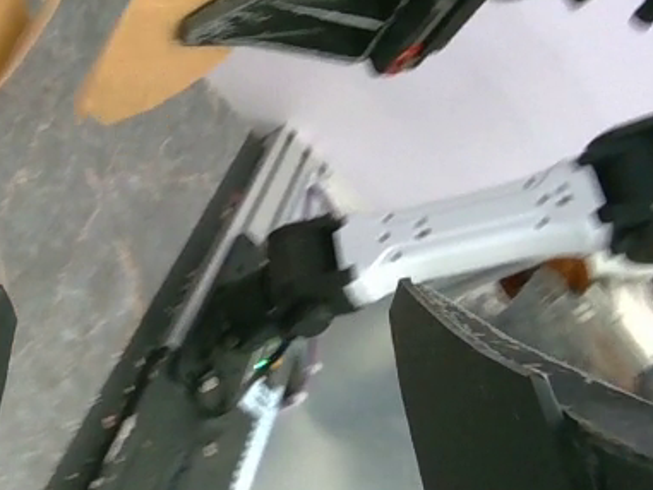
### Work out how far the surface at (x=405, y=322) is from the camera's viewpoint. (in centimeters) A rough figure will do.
I'd say 14 cm.

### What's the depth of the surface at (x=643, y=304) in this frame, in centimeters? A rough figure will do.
154 cm or so.

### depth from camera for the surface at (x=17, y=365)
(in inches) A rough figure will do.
Its depth is about 20 in.

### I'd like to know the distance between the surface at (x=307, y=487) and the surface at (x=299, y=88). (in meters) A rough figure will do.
My estimate is 0.45 m.

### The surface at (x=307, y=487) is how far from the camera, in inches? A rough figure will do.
Looks like 28 in.

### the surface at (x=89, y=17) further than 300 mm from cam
yes

